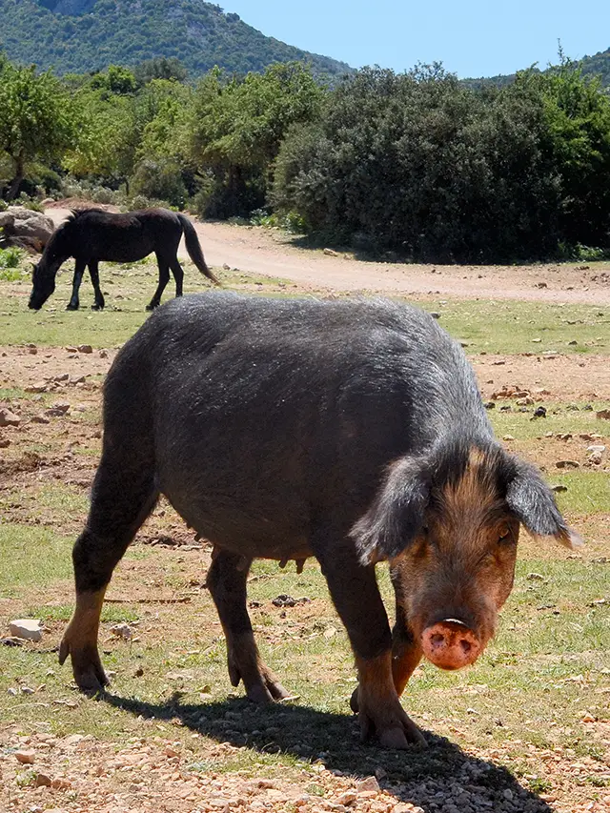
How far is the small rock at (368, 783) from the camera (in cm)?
424.2
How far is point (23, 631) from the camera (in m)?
6.69
